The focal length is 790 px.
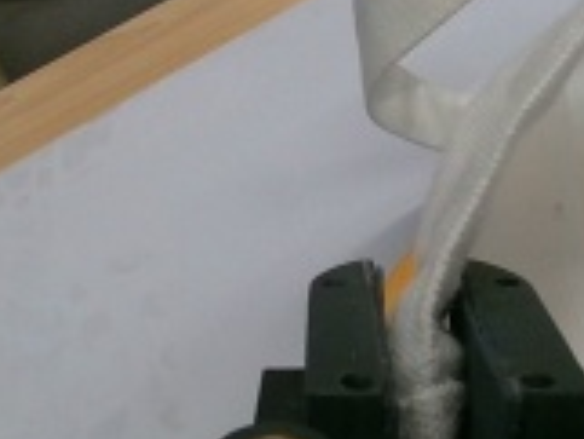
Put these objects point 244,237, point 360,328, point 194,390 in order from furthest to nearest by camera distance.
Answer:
1. point 244,237
2. point 194,390
3. point 360,328

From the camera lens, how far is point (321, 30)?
0.349 m

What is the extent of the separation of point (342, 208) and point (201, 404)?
0.084 meters

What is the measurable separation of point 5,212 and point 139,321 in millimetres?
93

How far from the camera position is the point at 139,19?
16.99 inches

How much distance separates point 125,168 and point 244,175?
0.054 metres

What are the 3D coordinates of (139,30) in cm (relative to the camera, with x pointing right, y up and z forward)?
(-7.9, 9.7, 42.4)

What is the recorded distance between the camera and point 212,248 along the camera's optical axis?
11.06 inches

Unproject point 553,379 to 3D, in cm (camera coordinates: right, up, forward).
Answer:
(2.6, -1.6, 7.6)

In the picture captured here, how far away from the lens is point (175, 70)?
0.394 metres

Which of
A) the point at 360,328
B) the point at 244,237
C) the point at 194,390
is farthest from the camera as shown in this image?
the point at 244,237

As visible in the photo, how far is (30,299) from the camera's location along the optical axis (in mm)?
289

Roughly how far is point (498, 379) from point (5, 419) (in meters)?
0.217

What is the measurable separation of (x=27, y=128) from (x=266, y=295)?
0.192 m

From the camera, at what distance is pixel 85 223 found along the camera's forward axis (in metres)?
0.308

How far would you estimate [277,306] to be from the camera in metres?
0.256

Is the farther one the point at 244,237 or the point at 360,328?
the point at 244,237

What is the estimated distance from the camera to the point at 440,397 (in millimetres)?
89

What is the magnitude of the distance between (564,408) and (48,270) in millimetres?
251

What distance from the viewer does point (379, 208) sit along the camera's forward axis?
272 mm

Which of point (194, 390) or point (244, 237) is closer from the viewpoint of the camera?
point (194, 390)

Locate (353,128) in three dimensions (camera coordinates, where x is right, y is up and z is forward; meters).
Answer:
(0.024, 0.034, 0.302)
